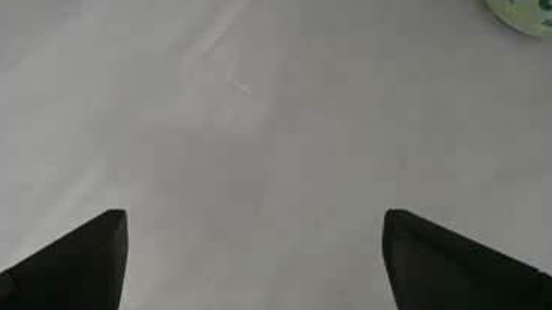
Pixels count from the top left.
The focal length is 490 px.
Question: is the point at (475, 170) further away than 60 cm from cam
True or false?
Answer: False

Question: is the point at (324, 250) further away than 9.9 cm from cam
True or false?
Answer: True

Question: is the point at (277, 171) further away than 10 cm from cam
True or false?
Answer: True

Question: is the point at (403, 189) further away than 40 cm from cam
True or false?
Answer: False

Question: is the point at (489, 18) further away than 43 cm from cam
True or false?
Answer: False

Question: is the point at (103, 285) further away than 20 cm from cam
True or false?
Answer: False

